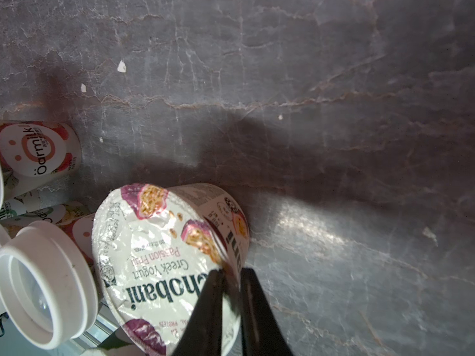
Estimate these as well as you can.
Tell me whether the jaws would still fall short of the Chobani cup seen at (169, 234) once pushed 30 millimetres along their axis. True or false?
false
Across and up/down, how far is the Chobani cup seen at (169, 234) from where the TCP is pointing?
29 millimetres to the left, then 11 millimetres up
